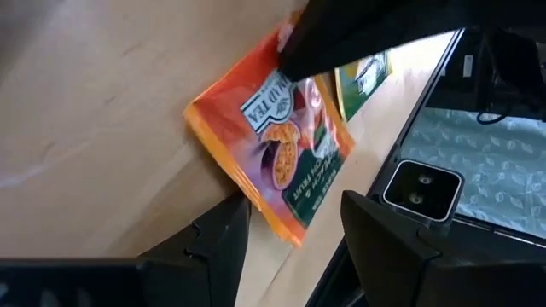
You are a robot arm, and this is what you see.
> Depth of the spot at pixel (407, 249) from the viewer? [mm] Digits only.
64
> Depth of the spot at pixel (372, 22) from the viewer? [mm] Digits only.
83
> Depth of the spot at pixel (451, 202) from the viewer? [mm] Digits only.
197
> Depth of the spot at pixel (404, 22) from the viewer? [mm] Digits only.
78
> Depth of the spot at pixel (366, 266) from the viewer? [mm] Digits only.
84
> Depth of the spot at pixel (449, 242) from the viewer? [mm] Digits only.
67
